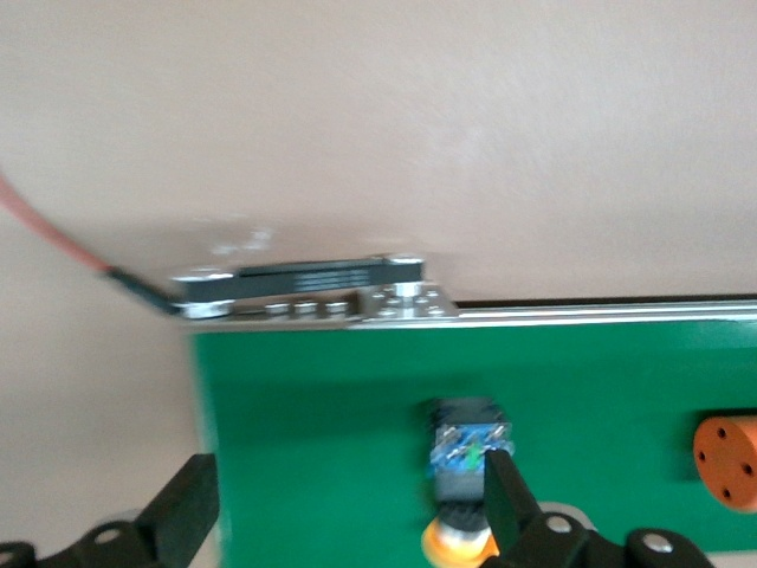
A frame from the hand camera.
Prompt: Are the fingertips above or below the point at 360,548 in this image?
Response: above

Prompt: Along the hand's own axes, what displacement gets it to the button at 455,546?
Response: 5 cm to the right / 7 cm down / 6 cm forward

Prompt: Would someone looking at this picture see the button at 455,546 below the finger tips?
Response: yes

